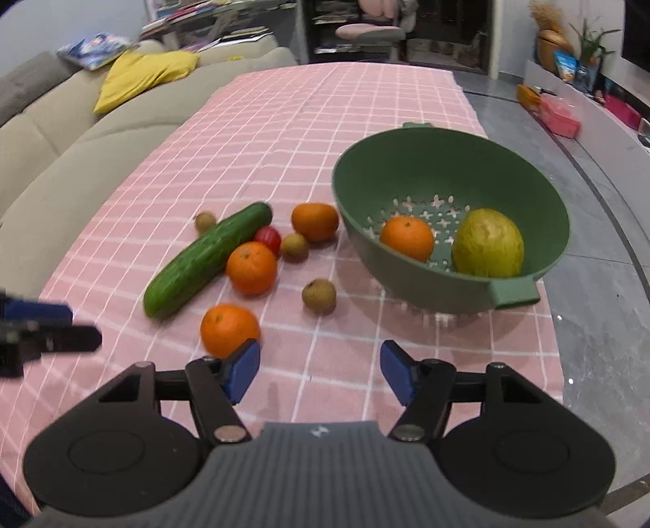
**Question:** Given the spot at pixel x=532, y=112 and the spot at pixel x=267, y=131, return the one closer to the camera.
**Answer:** the spot at pixel x=267, y=131

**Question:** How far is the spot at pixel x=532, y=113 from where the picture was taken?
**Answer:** 146.3 cm

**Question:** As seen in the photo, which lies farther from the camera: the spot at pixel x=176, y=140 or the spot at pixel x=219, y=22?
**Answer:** the spot at pixel x=219, y=22

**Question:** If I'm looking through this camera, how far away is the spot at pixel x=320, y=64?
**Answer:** 78.2 cm

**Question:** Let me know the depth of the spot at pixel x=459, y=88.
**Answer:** 58.0 cm

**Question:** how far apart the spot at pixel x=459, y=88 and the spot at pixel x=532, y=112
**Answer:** 154.9 cm

